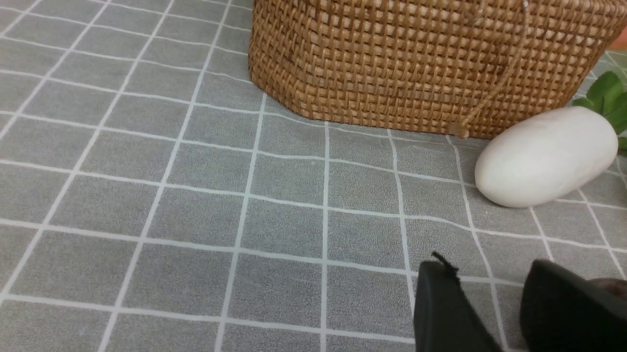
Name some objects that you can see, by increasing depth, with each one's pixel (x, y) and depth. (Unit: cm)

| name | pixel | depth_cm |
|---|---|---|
| white radish | [544, 157] | 27.9 |
| brown wicker basket | [478, 68] | 30.6 |

